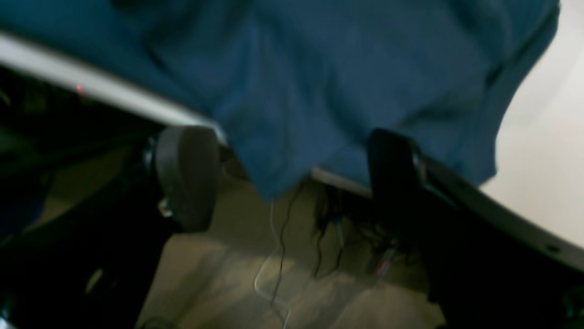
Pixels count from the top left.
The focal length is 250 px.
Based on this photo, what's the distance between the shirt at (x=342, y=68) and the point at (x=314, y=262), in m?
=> approx. 1.026 m
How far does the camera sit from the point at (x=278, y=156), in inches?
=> approx. 6.2 in
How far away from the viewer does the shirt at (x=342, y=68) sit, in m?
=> approx. 0.155 m
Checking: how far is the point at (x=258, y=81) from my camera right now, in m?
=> approx. 0.149 m
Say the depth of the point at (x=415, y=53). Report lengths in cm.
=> approx. 16.1 cm
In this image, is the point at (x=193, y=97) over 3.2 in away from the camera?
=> yes
